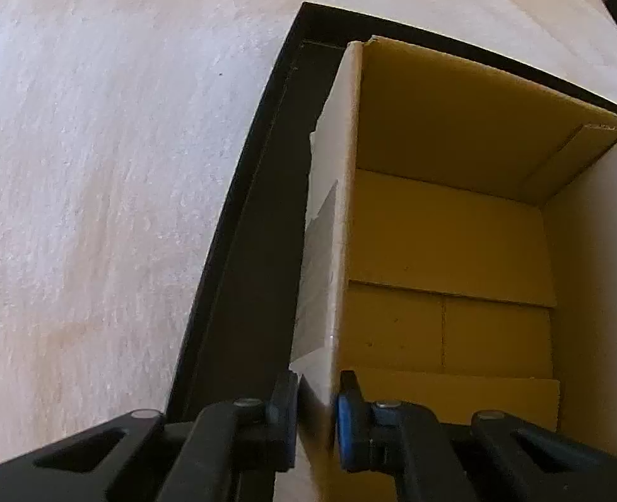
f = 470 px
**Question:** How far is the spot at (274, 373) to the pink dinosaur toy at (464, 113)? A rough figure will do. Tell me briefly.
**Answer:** This image doesn't seem to have a pink dinosaur toy in it.

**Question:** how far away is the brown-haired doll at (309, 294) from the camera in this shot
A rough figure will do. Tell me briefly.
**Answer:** I can't tell, because I don't see any brown-haired doll.

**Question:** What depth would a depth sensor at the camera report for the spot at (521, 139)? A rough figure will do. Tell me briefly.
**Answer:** Looks like 0.20 metres.

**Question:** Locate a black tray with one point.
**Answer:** (237, 252)

